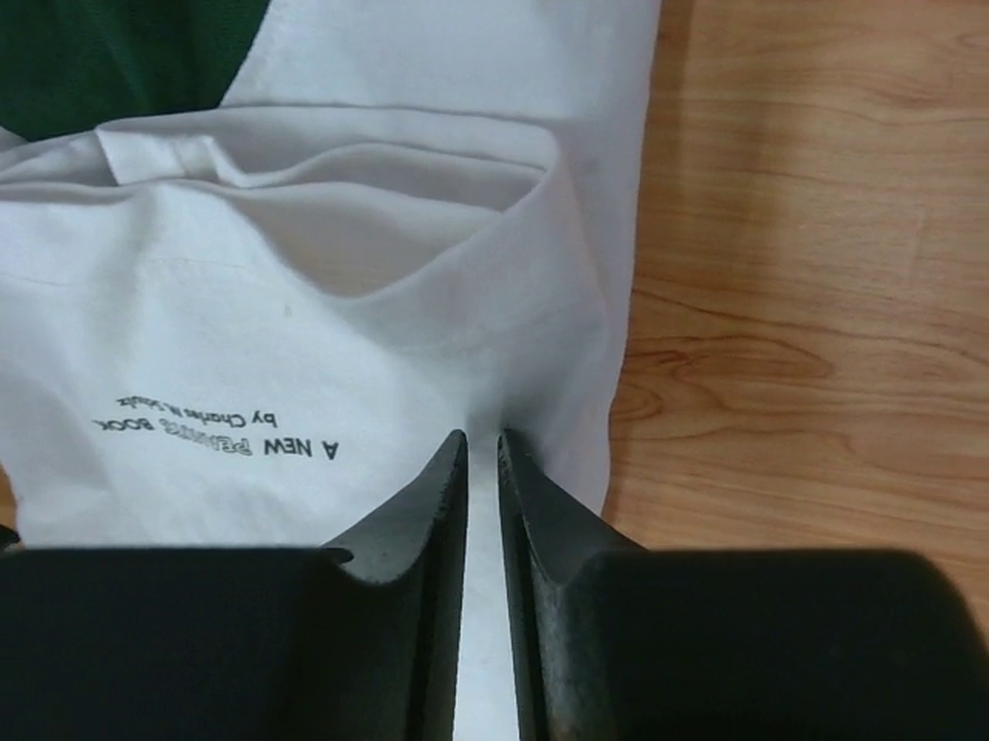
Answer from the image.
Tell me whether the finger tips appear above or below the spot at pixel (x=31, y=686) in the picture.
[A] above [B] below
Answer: A
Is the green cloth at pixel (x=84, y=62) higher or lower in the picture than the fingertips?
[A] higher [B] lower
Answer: A
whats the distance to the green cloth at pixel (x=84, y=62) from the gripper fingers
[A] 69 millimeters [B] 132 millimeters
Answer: B
